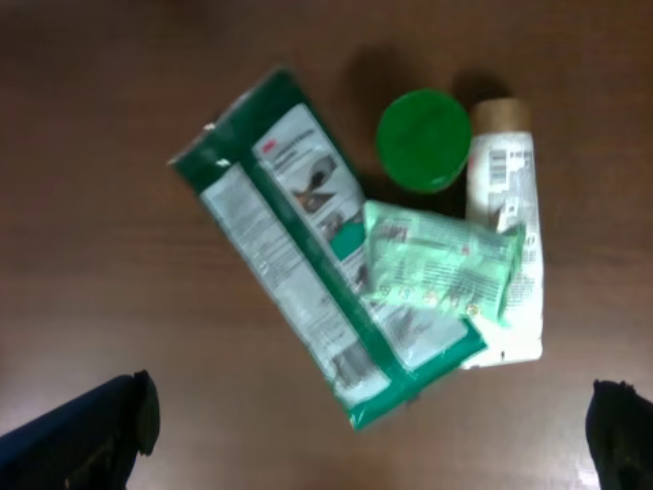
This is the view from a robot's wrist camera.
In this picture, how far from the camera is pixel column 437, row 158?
11.7 inches
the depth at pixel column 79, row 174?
18.3 inches
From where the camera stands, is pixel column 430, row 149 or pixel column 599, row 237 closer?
pixel column 430, row 149
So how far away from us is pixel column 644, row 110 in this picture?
13.3 inches
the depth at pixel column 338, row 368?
15.6 inches
